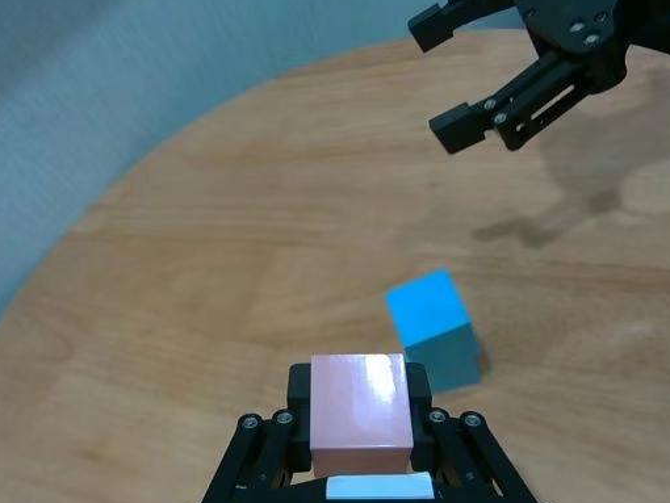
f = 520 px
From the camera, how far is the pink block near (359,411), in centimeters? About 15.3 cm
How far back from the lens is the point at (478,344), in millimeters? About 269 mm
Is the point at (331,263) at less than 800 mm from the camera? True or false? True
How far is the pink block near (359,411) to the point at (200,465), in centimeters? About 17.0 cm
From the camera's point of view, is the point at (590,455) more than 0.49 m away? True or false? False
